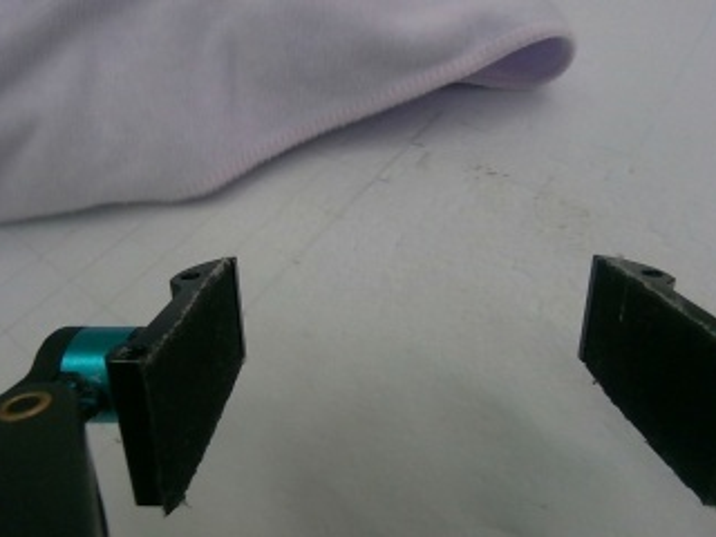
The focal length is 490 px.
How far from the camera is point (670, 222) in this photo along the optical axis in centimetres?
15.8

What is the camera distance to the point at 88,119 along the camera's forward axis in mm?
176

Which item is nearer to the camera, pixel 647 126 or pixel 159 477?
pixel 159 477

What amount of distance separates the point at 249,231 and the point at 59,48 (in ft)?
0.308

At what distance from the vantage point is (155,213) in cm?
18.0

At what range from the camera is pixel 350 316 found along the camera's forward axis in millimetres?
146

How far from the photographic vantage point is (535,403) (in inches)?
4.90

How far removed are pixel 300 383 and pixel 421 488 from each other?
4.1cm

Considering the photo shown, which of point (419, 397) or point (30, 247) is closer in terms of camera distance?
point (419, 397)

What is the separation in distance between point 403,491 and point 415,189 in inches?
4.07

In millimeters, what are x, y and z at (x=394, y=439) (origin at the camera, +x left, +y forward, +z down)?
(-9, 122, 43)

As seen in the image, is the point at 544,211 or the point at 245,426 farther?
the point at 544,211

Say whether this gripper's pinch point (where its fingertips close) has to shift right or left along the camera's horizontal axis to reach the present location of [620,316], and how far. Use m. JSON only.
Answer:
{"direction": "right", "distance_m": 0.037}

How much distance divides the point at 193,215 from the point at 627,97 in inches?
7.18

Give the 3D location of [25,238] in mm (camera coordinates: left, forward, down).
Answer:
(122, 178, -11)

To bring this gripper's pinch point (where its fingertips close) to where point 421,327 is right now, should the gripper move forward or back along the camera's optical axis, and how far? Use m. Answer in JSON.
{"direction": "forward", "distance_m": 0.029}

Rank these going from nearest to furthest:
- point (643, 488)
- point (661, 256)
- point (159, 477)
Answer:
point (159, 477)
point (643, 488)
point (661, 256)

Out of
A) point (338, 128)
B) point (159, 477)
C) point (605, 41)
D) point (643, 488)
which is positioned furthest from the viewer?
point (605, 41)

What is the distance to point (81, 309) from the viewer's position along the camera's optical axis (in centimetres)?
15.6

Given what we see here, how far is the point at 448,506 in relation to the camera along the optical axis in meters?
0.111

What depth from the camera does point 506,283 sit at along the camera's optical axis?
0.149 metres

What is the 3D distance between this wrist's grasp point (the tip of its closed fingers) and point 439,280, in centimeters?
4.2

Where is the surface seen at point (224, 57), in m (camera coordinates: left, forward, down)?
(0.049, 0.180, -0.078)

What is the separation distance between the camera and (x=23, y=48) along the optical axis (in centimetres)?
16.7

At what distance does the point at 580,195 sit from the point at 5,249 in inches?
8.10

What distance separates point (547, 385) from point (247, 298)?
0.297ft

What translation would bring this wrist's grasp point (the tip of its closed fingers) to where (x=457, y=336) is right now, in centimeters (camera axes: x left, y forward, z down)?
(-1.9, 2.6, 1.3)
